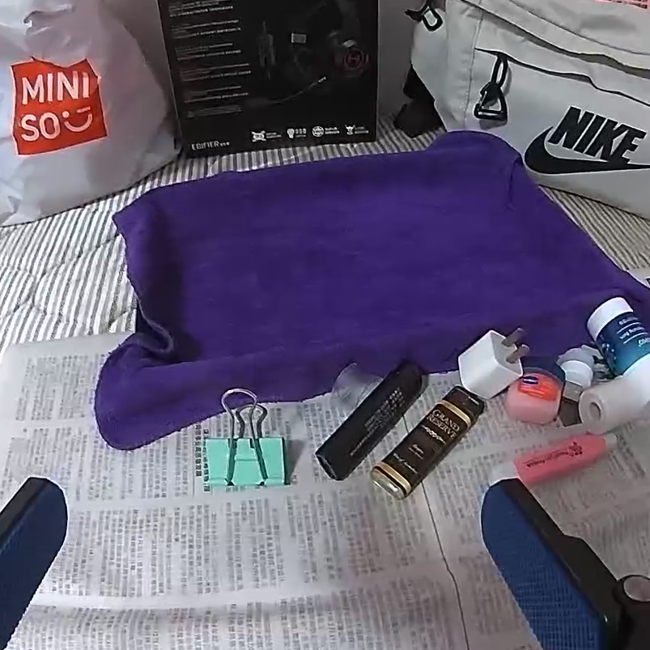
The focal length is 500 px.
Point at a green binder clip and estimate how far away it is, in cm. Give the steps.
Location: (249, 459)
Edge pixels: (204, 440), (279, 436)
Span in pixels = √((279 − 204)² + (440 − 436)²) = 75 px
True span ≈ 4.0 cm
Depth = focal length × true span / span in pixels = 500 × 4.0 / 75 = 26.7 cm
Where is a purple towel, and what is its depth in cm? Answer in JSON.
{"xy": [267, 280], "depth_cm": 35.9}
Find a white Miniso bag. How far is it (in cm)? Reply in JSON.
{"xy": [56, 104], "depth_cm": 36.1}
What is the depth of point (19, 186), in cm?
42.0
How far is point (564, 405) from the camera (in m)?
0.271
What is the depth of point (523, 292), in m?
0.330
